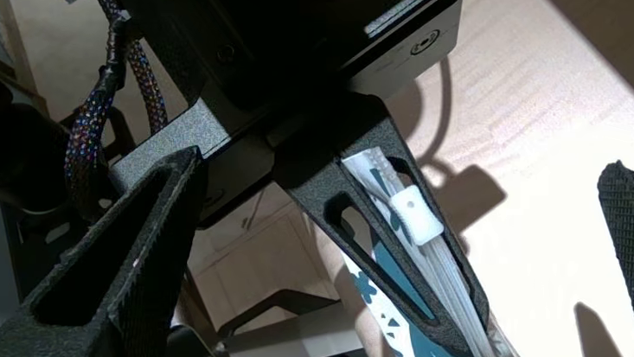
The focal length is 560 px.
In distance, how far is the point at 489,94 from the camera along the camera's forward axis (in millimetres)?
332

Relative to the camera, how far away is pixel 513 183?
0.307 metres

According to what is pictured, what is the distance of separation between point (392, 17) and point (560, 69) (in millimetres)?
203

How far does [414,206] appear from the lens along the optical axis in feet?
0.509

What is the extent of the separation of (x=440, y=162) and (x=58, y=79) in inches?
63.61

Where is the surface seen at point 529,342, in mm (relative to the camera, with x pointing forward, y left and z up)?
(274, -108, -83)

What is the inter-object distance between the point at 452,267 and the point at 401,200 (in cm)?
2.3

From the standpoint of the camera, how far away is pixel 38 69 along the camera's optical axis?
1.749m

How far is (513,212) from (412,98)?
0.099 m

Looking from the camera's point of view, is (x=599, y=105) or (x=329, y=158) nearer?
(x=329, y=158)

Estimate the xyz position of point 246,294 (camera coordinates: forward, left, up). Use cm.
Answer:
(119.8, 14.7, -24.5)

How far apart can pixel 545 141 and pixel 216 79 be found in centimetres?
21.6

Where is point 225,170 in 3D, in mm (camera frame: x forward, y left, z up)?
(165, 26, 2)

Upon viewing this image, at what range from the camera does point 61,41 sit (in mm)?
1752

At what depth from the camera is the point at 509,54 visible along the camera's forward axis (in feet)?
1.102

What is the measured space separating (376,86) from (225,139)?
0.173ft

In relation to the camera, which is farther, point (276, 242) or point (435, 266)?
point (276, 242)

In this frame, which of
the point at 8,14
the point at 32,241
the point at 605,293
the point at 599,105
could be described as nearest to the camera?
the point at 605,293

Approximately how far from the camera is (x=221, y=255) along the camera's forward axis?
1263mm

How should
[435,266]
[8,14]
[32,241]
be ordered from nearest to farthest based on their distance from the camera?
[435,266] < [32,241] < [8,14]

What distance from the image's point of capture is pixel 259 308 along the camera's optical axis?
931 mm

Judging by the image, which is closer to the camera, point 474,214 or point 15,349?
point 15,349

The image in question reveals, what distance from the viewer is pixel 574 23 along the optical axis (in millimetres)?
326
